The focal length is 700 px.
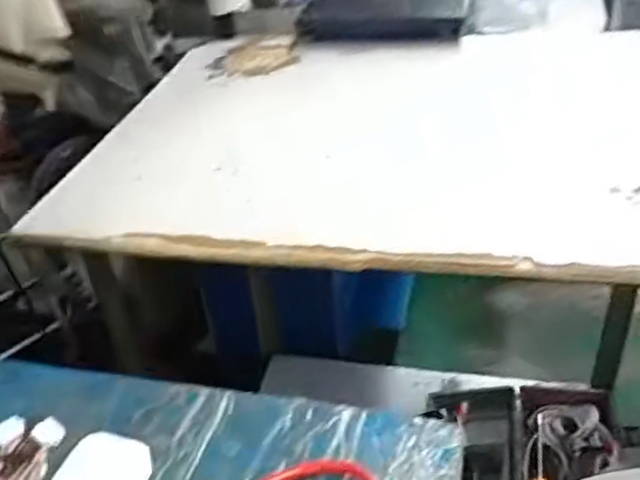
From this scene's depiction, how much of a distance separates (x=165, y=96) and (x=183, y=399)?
694mm

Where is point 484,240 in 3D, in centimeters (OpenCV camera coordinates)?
(17.7, 0.2, 76.9)

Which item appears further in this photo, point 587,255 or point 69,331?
point 69,331

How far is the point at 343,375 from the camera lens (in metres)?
1.48

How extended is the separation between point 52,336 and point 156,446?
1.16m

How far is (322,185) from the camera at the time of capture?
2.751 ft

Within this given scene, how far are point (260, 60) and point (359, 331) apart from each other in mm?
653

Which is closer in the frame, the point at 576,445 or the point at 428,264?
the point at 428,264

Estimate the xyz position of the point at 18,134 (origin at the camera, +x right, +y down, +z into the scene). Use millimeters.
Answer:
(-651, -227, 1501)

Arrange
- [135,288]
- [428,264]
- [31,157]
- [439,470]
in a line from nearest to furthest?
[439,470], [428,264], [31,157], [135,288]

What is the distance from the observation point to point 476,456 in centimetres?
125.1

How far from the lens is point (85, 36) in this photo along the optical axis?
1.12m

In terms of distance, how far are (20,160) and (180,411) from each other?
1.19 meters

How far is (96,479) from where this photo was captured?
0.39 m

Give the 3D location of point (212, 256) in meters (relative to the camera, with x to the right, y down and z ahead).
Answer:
(-0.107, 0.017, 0.692)

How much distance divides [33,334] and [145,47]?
0.69 m

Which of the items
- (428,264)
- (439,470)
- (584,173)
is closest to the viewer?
(439,470)

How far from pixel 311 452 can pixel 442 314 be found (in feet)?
4.47

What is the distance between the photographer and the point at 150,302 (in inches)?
67.38

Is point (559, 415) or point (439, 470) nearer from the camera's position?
point (439, 470)

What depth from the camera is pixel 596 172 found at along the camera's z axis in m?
0.78

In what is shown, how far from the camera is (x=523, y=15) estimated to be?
1.92 meters

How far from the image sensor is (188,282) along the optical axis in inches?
64.47
